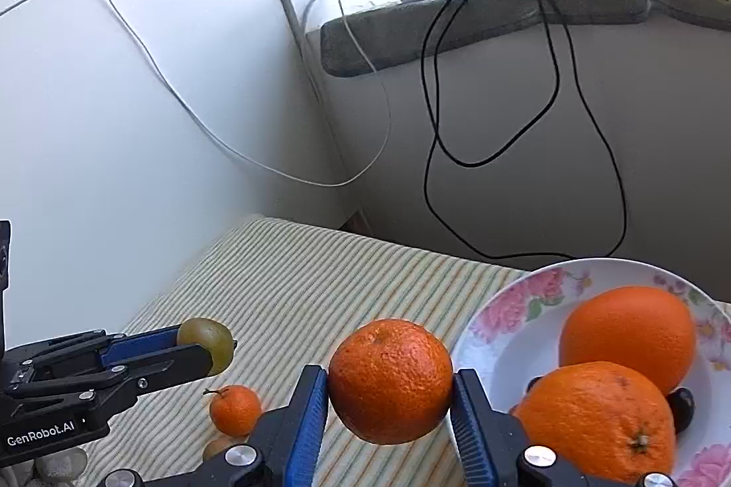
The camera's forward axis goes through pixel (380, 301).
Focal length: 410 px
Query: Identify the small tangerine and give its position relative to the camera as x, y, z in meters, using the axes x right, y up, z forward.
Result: -0.101, -0.090, 0.252
